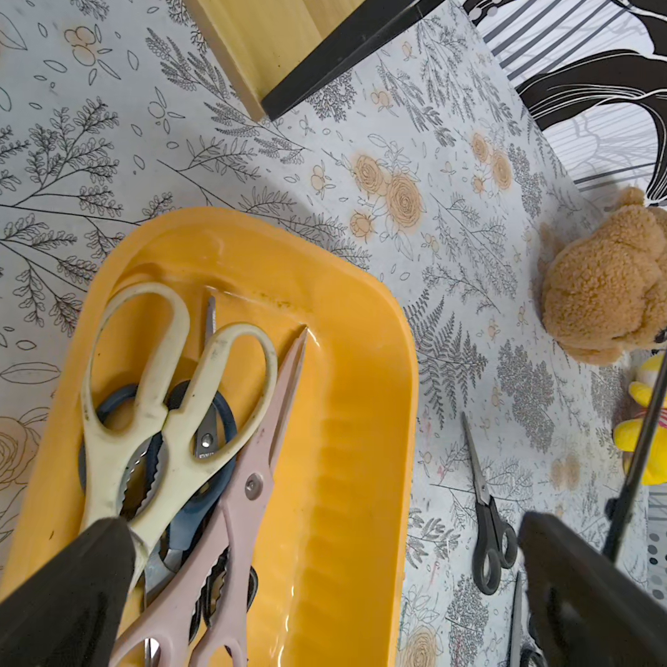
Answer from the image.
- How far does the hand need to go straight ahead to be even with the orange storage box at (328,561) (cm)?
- I'd say 8.2 cm.
